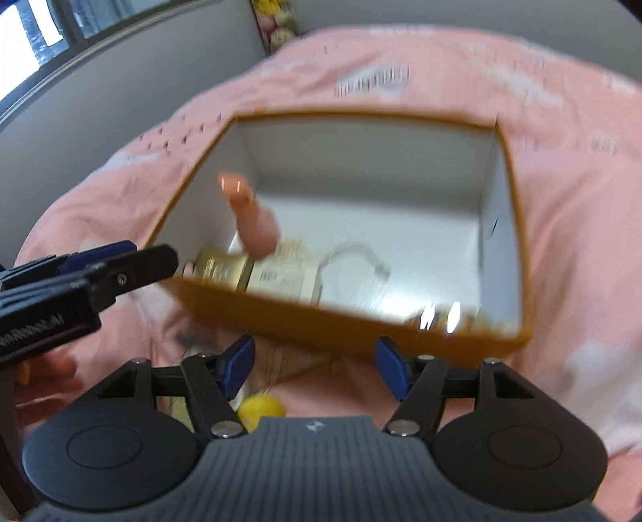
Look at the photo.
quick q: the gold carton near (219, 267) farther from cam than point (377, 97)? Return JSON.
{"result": false}
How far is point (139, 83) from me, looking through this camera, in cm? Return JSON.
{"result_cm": 108.6}
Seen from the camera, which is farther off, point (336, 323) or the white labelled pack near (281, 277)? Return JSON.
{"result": "white labelled pack near (281, 277)"}
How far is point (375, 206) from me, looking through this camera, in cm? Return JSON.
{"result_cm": 34.8}
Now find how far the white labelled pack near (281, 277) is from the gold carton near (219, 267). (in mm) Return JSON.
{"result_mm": 65}
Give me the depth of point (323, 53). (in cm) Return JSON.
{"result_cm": 67.8}
